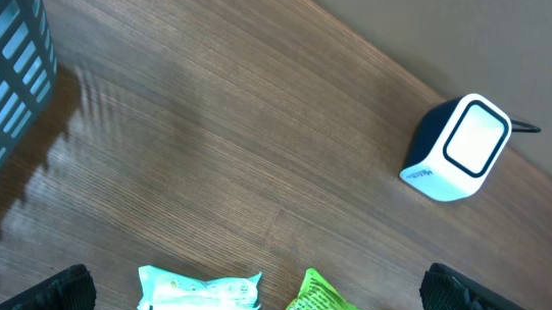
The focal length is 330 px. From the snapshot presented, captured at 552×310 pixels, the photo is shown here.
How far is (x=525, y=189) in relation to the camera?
55.1cm

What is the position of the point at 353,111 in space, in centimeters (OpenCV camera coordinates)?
(10.5, -5.9, 45.7)

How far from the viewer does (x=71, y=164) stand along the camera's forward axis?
1.052ft

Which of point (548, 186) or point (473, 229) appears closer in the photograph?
point (473, 229)

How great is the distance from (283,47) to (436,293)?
1.287ft

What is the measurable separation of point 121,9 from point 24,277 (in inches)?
11.63

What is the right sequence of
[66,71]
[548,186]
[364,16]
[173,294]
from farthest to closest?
[548,186]
[364,16]
[66,71]
[173,294]

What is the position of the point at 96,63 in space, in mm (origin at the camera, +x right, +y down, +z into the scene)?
(-193, -98, 349)

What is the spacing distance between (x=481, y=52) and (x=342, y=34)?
17.9cm

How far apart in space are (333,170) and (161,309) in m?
0.253

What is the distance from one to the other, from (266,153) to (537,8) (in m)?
0.330

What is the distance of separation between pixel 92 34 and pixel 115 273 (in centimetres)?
25.6

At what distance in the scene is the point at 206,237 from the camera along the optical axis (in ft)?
1.163

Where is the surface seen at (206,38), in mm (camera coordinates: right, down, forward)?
(-84, -141, 401)

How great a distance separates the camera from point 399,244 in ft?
1.449

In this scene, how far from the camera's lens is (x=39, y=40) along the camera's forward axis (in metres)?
0.251

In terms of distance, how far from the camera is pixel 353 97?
0.462 metres

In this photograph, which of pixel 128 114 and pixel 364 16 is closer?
pixel 128 114

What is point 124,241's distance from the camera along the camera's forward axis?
324mm

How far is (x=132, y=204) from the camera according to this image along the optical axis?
334 millimetres

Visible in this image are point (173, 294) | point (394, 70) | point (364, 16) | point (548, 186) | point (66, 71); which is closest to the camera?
point (173, 294)

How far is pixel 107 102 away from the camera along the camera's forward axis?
0.345 m

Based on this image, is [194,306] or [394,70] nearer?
[194,306]
